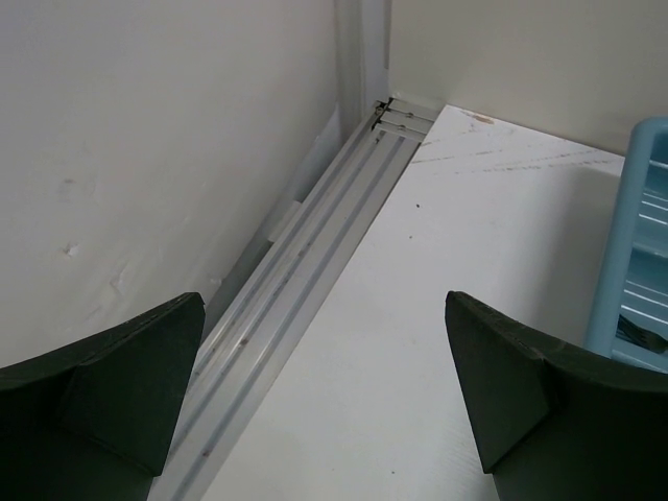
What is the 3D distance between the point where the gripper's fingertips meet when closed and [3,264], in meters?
0.233

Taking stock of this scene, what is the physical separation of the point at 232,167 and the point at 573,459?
0.437m

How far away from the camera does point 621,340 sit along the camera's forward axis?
0.338m

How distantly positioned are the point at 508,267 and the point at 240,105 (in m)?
0.334

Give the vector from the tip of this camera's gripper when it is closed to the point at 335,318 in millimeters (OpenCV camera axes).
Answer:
(4, 49, 276)

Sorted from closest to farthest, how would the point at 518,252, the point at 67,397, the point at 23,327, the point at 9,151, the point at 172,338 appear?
the point at 67,397 → the point at 172,338 → the point at 9,151 → the point at 23,327 → the point at 518,252

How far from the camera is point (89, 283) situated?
0.327 metres

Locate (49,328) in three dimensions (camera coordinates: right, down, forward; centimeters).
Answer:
(-21.9, 5.5, 30.7)

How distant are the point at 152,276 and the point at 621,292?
413 millimetres

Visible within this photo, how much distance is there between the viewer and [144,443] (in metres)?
0.106

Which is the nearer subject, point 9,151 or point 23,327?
point 9,151

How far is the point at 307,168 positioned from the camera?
0.632 metres

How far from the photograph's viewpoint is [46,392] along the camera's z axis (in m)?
0.071

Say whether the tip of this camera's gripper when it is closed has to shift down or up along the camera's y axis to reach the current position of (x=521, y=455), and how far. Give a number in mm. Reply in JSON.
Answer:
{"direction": "down", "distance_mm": 28}

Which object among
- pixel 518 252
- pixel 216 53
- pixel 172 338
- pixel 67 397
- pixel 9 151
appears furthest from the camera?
pixel 518 252

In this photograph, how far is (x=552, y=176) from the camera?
50.5cm

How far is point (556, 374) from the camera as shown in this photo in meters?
0.075

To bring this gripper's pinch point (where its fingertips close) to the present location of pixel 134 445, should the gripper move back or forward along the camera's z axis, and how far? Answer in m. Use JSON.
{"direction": "back", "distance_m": 0.049}

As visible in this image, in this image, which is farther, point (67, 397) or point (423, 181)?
point (423, 181)

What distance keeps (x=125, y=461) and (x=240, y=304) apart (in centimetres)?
37.5

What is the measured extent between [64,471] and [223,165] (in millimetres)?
395

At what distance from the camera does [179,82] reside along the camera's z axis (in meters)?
0.333

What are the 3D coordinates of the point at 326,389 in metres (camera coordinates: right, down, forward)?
(-0.010, 0.127, 0.388)

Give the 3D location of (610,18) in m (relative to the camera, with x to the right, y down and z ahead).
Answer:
(0.278, -0.242, 0.412)

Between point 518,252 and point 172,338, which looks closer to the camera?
point 172,338

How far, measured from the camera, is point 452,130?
558 mm

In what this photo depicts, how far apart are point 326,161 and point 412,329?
14.77 inches
